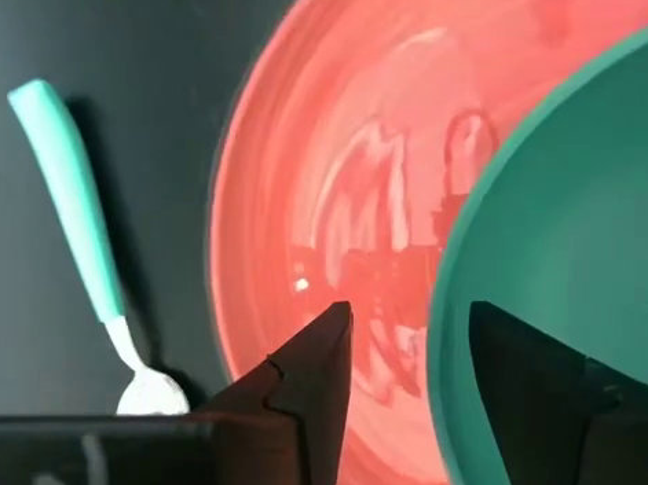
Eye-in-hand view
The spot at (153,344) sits 20.2 centimetres from the camera.
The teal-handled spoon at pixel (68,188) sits 19.6 centimetres from the camera.
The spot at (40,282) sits 21.9 centimetres from the camera.
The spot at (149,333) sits 20.2 centimetres from the camera.
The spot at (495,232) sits 12.5 centimetres from the camera.
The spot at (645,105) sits 11.2 centimetres from the camera.
